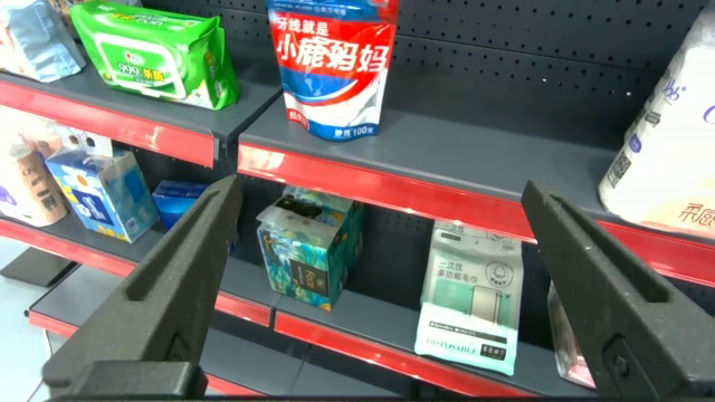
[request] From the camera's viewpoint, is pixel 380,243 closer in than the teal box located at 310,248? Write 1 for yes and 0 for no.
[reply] 0
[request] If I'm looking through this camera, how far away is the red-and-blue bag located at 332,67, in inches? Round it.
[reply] 16
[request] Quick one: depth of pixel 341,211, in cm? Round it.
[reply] 63
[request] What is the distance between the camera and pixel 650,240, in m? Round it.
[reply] 0.36
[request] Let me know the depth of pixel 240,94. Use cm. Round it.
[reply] 51
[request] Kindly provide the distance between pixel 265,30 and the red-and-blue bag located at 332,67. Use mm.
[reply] 303
